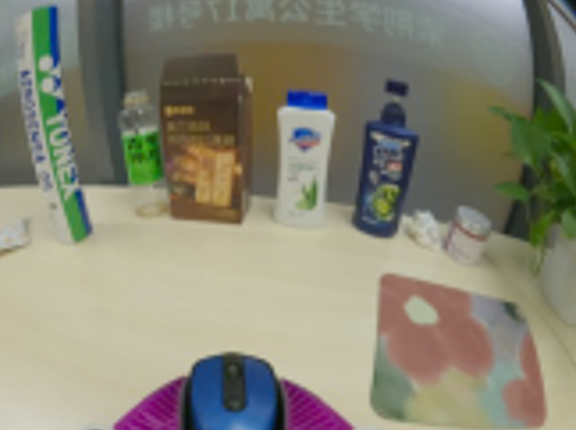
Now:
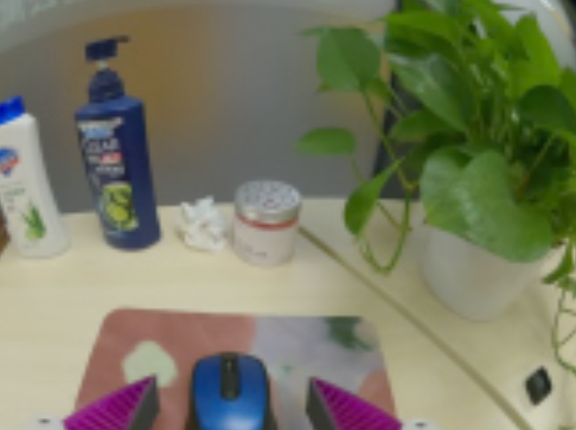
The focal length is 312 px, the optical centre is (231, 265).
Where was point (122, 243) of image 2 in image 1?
[374, 230]
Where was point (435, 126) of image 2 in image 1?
[564, 193]
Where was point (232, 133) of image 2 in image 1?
[429, 167]
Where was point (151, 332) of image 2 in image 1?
[415, 291]
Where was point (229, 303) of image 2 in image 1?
[453, 283]
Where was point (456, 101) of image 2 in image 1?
[575, 183]
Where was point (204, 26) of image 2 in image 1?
[423, 81]
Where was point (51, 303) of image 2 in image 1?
[328, 261]
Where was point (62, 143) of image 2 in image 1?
hidden
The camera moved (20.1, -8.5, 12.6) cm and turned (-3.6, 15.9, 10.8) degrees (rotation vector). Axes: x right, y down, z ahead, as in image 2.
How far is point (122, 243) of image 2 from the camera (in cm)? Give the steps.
Same point in image 1: (374, 230)
Lens distortion: too large to triangulate
Estimated depth: about 34.5 cm
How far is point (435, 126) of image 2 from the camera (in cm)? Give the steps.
Same point in image 1: (564, 193)
Lens distortion: too large to triangulate
Estimated depth: about 21.2 cm
